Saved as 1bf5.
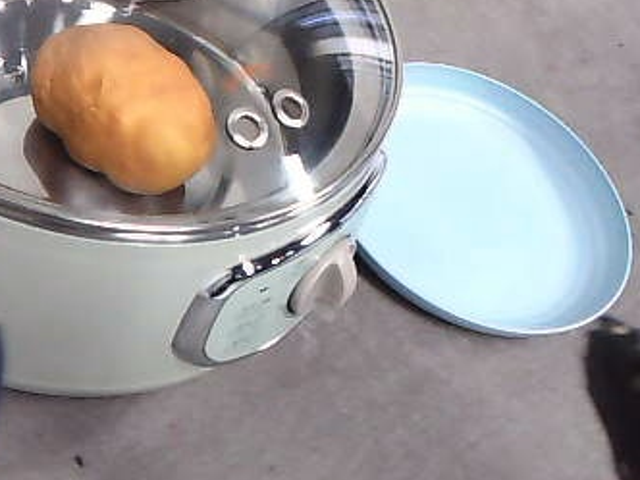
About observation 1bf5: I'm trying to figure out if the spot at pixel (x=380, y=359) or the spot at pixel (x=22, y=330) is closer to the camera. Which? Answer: the spot at pixel (x=22, y=330)
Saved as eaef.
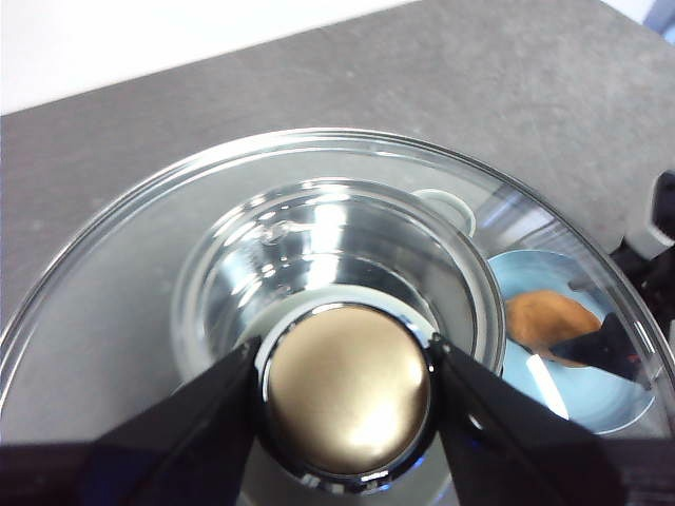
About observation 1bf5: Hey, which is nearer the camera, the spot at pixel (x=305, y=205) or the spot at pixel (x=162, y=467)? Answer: the spot at pixel (x=305, y=205)
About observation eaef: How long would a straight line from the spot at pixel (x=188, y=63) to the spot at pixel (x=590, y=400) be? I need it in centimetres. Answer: about 69.4 cm
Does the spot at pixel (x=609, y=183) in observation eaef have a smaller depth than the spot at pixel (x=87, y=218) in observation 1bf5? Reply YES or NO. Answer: NO
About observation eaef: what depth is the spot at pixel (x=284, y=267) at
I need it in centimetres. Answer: about 18.9 cm
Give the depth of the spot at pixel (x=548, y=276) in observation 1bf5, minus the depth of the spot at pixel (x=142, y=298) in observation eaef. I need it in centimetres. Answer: 32.3 cm
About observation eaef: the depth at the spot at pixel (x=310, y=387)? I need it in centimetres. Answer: about 10.4 cm
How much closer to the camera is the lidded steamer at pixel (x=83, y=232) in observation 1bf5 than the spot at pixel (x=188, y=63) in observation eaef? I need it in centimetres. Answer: 44.8 cm
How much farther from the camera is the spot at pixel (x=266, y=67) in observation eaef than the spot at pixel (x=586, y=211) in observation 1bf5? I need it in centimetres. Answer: 17.3 cm
